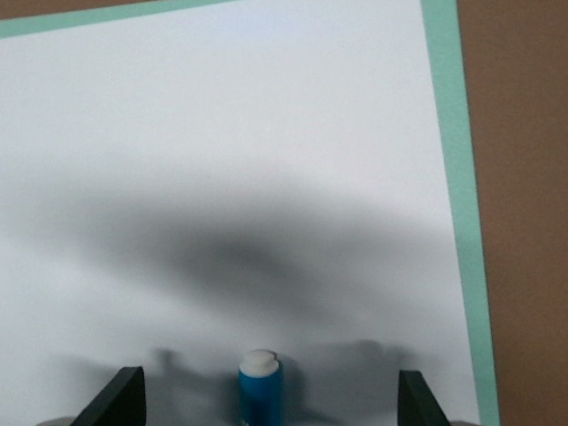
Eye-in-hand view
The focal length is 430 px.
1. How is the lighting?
It's rather dim, with soft shadows falling across the white surface.
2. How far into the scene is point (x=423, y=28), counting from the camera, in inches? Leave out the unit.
6.6
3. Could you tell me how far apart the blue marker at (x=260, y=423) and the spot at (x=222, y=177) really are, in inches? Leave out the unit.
3.8
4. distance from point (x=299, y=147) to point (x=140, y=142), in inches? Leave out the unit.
2.4
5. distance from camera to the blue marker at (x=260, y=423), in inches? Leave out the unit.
6.5
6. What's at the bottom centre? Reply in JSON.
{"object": "blue cylinder with a white top"}
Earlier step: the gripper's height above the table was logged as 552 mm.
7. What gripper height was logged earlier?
552 mm
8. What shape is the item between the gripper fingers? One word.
Cylindrical
